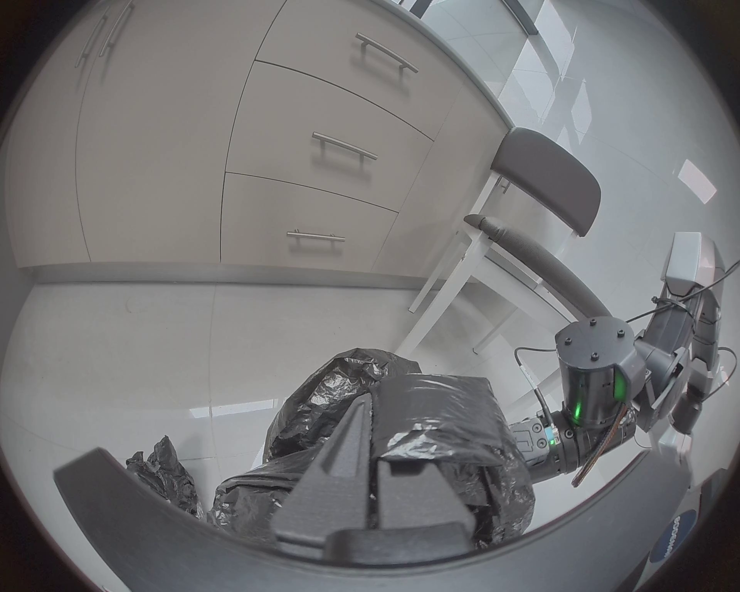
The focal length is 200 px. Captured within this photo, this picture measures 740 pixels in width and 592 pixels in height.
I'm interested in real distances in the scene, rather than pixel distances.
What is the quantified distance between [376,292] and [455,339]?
387mm

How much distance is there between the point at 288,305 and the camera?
1.876 feet

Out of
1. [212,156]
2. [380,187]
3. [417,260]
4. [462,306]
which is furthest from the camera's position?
[462,306]

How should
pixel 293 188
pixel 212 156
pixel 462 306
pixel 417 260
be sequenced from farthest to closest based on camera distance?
pixel 462 306 → pixel 417 260 → pixel 293 188 → pixel 212 156

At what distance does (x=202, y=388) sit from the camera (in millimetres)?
299

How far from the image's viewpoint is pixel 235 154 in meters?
0.29

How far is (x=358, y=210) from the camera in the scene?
19.75 inches

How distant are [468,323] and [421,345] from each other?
1.371 feet

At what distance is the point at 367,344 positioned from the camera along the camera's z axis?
58.2 centimetres

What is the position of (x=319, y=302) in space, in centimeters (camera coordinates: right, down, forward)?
(-16.4, 2.0, 63.7)

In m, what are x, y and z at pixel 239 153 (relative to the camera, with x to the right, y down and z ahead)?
(-0.251, -0.275, 0.290)

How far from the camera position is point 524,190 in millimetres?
487

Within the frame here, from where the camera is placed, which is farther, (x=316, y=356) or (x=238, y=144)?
(x=316, y=356)

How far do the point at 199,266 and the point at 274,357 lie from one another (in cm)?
33.1

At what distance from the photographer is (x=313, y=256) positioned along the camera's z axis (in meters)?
0.54

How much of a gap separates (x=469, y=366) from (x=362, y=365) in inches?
28.71

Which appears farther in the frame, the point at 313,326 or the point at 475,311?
the point at 475,311

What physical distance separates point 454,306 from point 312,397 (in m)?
1.05

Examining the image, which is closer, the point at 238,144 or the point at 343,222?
the point at 238,144

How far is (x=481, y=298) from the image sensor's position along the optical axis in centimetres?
110.8

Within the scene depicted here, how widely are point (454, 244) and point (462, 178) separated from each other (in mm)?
222

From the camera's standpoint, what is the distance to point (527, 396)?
367 millimetres

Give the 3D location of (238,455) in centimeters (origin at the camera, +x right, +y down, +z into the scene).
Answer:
(-22.8, 27.6, 24.6)
